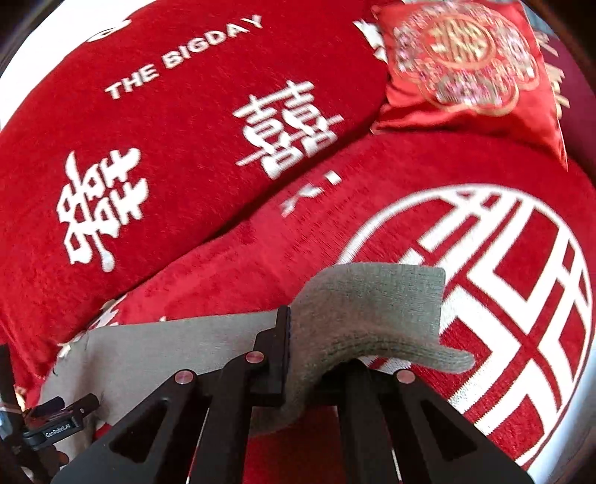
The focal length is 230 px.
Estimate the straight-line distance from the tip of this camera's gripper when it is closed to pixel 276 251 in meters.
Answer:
0.160

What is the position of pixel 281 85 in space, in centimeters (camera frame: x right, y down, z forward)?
(-1.9, -28.8, 31.4)

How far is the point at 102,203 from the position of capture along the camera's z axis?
262 mm

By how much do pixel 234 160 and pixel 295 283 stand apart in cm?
21.4

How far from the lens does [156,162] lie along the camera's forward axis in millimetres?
287

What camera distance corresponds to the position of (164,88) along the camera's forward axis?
267 millimetres

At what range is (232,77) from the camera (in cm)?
29.2

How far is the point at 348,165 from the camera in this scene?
0.333 metres

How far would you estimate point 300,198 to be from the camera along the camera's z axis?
31.9 cm

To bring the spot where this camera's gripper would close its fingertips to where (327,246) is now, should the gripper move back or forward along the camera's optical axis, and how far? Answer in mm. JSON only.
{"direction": "forward", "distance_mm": 110}

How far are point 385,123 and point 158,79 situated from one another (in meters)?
0.441

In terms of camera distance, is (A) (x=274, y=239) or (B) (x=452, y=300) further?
(A) (x=274, y=239)

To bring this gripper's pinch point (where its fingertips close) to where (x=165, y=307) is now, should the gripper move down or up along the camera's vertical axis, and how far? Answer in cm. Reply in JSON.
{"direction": "down", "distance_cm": 3.0}

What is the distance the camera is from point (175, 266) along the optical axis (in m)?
0.313

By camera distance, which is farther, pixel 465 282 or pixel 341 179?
pixel 341 179

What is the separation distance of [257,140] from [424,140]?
0.913 ft

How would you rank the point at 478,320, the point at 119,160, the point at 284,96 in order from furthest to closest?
the point at 284,96 > the point at 119,160 > the point at 478,320

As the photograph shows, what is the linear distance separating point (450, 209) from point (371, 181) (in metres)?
0.118

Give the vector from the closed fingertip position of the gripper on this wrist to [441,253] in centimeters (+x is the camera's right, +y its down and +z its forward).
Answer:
(12.3, -3.7, 3.3)

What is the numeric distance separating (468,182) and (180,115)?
416 millimetres

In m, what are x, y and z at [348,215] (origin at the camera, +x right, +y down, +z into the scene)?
(0.063, -0.044, 0.251)

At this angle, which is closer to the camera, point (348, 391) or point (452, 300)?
point (348, 391)

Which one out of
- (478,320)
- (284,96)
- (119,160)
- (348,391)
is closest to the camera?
(348,391)

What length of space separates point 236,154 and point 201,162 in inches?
2.17

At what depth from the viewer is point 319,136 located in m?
0.348

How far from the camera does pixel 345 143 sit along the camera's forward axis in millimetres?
384

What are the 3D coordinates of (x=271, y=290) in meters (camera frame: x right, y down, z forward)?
(-0.022, 0.039, 0.242)
